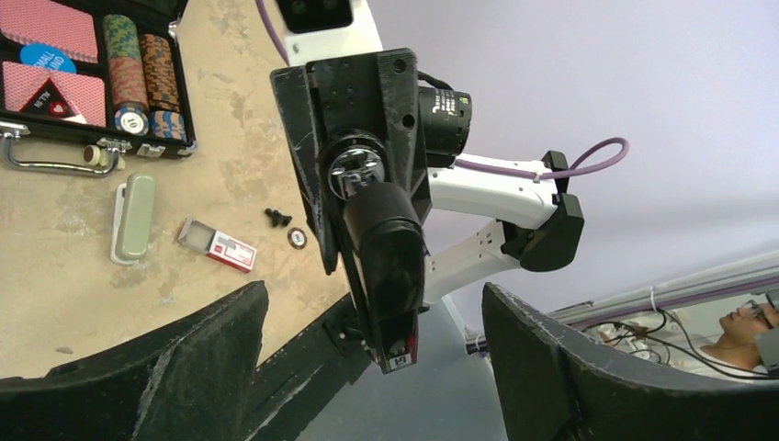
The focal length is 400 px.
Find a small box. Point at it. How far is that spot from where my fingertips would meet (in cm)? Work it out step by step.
Where the fingertips would meet: pixel (374, 289), depth ≈ 14.8 cm
Small box: pixel (204, 239), depth ≈ 55.0 cm
Forward = object depth − fingertip depth = 55.0 − 14.8 = 40.2 cm
Right of the fingertips ≈ -26.0 cm
Down from the fingertips ≈ -0.3 cm
Distance = √(forward² + right² + down²) = √(40.2² + (-26.0)² + (-0.3)²) = 47.9 cm
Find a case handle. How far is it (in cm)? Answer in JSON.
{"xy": [41, 167], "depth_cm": 43.2}
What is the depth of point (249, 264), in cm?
58.1
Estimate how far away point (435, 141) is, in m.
0.338
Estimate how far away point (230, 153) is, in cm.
64.3
